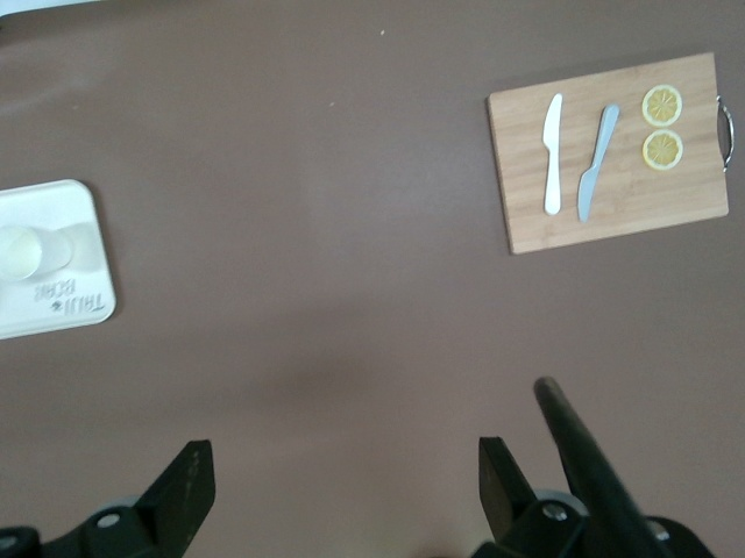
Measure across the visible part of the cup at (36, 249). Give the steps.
True size ~ 7.1 cm
Endpoints: (36, 228), (36, 276)
Size in pixels = 276 - 228 = 48 px
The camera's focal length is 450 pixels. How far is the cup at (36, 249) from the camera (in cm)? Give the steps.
Distance from the camera = focal length * true size / size in pixels = 450 * 7.1 / 48 = 66.6 cm
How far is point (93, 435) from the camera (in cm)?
72.2
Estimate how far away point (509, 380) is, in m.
0.707
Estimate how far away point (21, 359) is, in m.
0.710
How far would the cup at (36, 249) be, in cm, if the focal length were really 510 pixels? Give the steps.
Distance from the camera = focal length * true size / size in pixels = 510 * 7.1 / 48 = 75.4 cm
